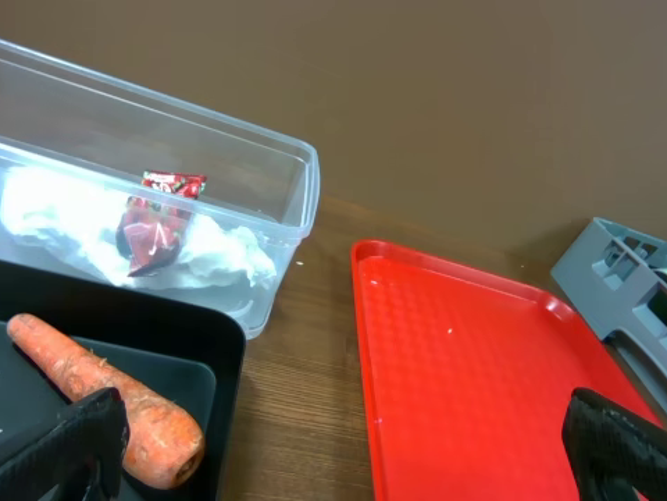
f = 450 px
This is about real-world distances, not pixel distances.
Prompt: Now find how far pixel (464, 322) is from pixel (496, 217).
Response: ~0.237m

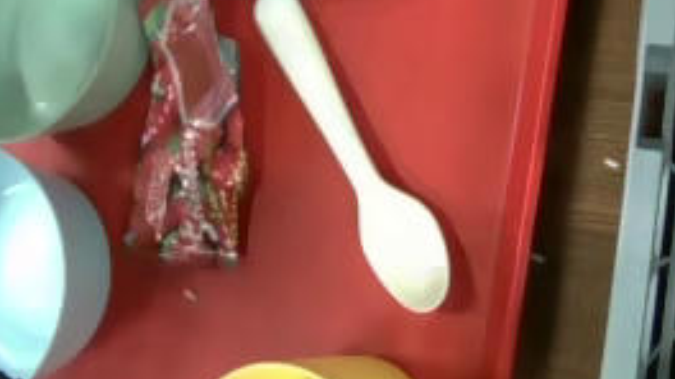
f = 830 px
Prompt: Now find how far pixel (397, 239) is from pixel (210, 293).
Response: ~0.097m

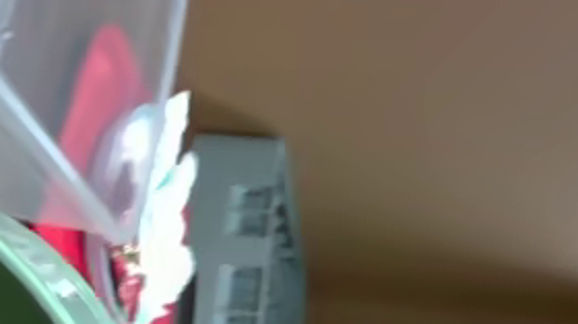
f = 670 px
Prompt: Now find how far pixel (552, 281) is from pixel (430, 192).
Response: ~0.333m

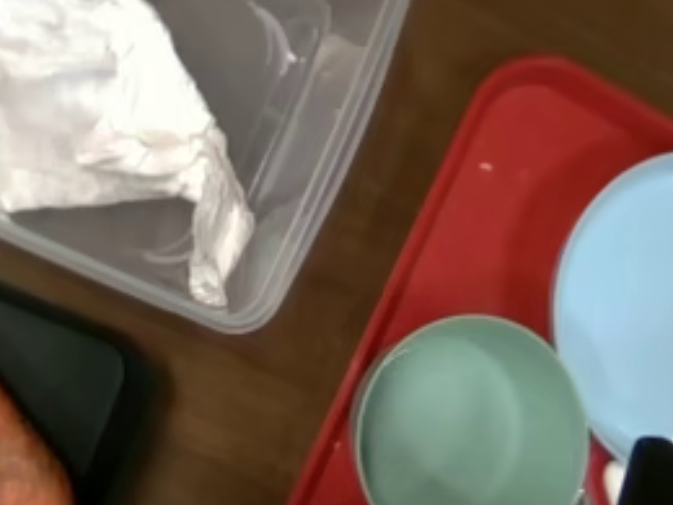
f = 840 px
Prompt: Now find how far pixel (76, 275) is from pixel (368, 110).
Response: ~0.168m

